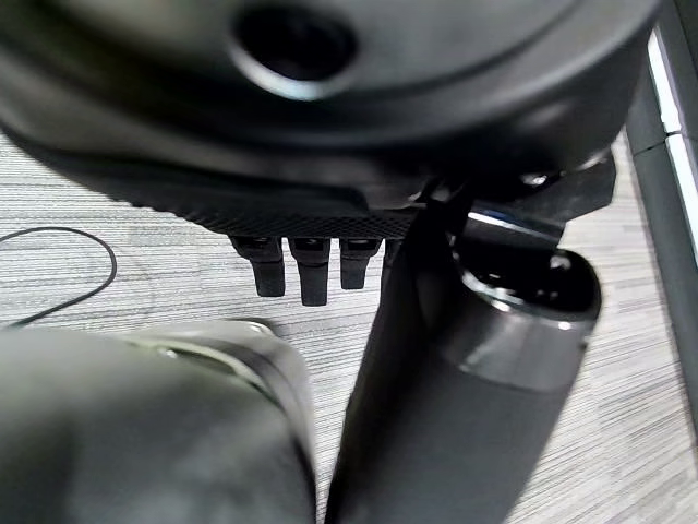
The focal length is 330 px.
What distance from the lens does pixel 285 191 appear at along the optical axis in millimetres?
67

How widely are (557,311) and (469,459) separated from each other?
32 millimetres

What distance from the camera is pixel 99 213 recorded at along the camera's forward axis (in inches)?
21.33

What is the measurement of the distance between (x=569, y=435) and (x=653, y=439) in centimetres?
40.1

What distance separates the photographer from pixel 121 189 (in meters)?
0.067

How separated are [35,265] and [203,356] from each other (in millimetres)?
532

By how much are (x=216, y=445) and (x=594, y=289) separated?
0.441ft

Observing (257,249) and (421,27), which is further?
(257,249)

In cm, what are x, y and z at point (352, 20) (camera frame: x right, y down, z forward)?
(-0.2, -3.7, 4.8)

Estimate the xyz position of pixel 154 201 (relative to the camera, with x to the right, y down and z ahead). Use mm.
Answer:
(-45, -16, 70)

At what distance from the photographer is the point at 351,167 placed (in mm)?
62

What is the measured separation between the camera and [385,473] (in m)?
0.071

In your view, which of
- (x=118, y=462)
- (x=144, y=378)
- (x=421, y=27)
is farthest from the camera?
(x=144, y=378)

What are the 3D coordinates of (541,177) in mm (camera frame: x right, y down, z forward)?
(34, -19, 64)

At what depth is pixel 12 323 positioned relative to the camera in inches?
19.25

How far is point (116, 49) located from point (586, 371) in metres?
1.109

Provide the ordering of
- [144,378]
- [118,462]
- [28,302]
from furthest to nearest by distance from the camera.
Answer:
[28,302] → [144,378] → [118,462]

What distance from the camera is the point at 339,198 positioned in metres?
0.069

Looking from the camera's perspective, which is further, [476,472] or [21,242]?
[21,242]

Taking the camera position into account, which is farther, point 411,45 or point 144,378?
point 144,378

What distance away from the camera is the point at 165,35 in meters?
0.050

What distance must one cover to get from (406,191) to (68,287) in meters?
0.657

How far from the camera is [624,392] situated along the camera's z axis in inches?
37.90
